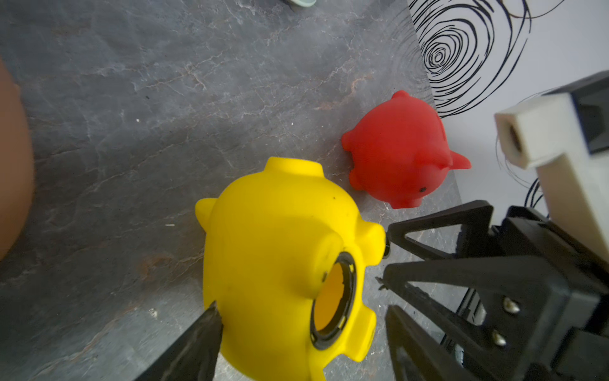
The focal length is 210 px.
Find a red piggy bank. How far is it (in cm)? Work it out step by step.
Location: (398, 151)
Edge pixels: (367, 113), (427, 194)
Apparent span = sqrt((427 - 367)^2 + (194 - 113)^2) = 101 px
True span ≈ 10.8 cm
Distance from the camera = focal length * true span / apparent span = 210 * 10.8 / 101 = 22.5 cm
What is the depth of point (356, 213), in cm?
12.0
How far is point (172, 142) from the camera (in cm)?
16.0
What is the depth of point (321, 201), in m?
0.105
